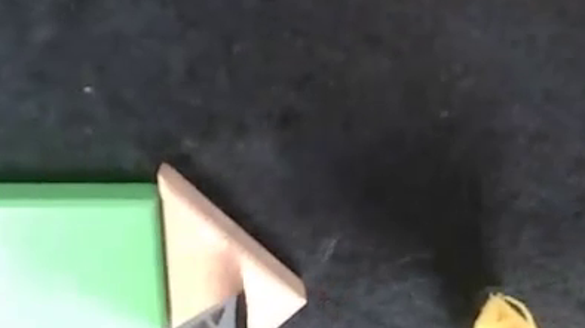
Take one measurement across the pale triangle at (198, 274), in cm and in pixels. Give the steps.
Real span ≈ 1.9 cm
Endpoints: (170, 307), (239, 228)
Span in the image = √((239 - 170)² + (307 - 228)²) = 105 px
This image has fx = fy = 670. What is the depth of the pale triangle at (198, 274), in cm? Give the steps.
Depth = focal length × real span / span in the image = 670 × 1.9 / 105 = 12.1 cm
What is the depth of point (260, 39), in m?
0.105
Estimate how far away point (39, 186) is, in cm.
11.3
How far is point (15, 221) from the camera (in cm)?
11.0
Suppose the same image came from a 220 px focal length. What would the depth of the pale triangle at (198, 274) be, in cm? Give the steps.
Depth = focal length × real span / span in the image = 220 × 1.9 / 105 = 4.0 cm
